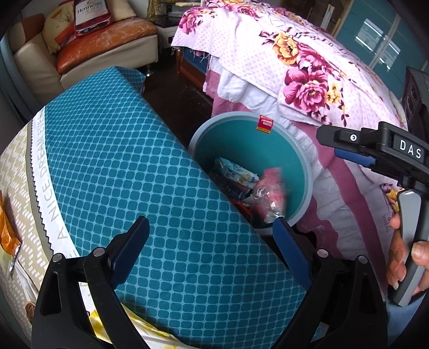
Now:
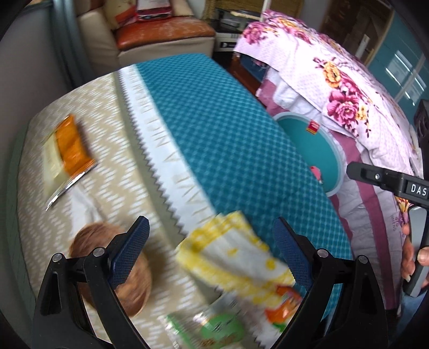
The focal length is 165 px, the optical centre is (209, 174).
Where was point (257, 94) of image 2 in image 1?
[204, 89]
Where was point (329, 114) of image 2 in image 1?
[287, 101]
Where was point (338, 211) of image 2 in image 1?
[317, 214]
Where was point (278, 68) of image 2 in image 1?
[218, 54]
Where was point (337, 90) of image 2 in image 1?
[295, 67]
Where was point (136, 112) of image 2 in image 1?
[37, 178]
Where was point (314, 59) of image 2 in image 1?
[261, 34]
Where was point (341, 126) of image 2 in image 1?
[306, 115]
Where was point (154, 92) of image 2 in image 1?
[49, 147]
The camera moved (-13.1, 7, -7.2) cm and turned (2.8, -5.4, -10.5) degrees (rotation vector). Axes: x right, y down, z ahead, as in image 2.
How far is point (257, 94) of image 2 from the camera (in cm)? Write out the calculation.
Same point in image 1: (204, 89)
Lens distortion: too large to triangulate
Estimated depth: about 69.6 cm
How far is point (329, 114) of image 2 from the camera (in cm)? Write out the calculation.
Same point in image 1: (287, 101)
Lens distortion: too large to triangulate
Estimated depth: about 38.2 cm
